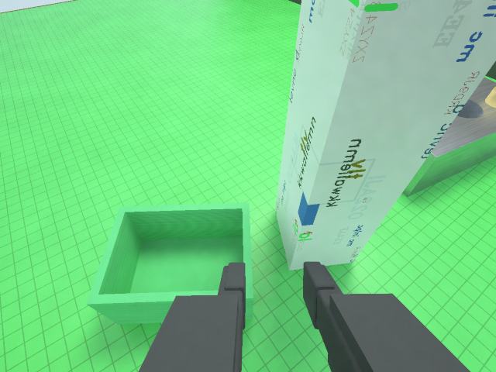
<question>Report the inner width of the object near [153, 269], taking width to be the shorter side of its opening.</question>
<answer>0.06 m</answer>
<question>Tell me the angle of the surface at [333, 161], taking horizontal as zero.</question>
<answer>90°</answer>
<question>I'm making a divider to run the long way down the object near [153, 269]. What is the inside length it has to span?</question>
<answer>0.09 m</answer>
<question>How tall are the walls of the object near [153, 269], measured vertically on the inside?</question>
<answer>0.05 m</answer>
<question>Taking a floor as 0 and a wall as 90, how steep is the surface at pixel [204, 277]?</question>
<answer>0°</answer>
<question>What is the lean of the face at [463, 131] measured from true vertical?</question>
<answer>90°</answer>
